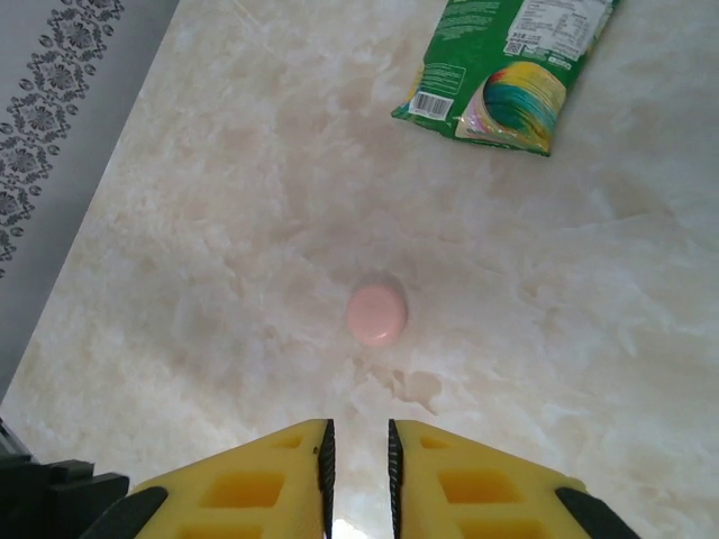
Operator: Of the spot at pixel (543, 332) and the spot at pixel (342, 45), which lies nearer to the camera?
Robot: the spot at pixel (543, 332)
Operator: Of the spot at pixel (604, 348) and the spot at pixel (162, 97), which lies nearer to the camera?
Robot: the spot at pixel (604, 348)
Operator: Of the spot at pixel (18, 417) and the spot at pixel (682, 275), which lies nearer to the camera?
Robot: the spot at pixel (682, 275)
